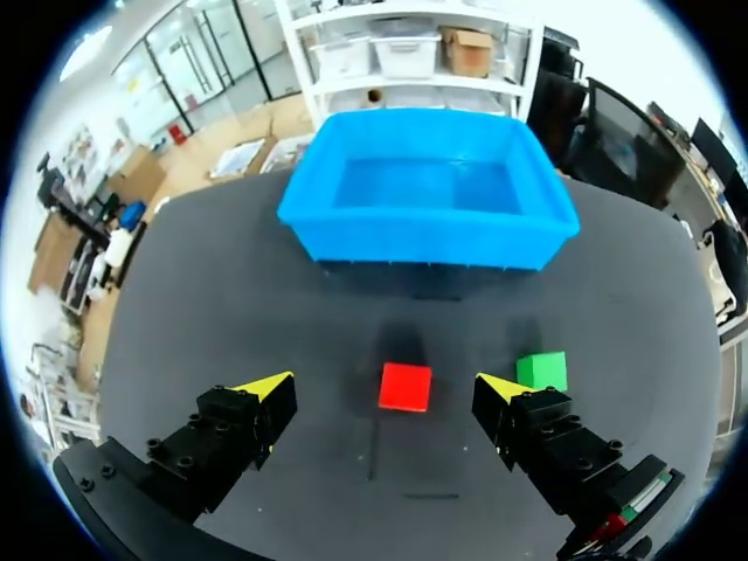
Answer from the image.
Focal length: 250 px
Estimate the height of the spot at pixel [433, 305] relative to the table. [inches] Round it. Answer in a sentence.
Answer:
Its height is 0 inches.
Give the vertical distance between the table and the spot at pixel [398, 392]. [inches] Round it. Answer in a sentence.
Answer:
Its height is 1 inch.
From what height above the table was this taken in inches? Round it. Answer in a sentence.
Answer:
The camera is at 7 inches.
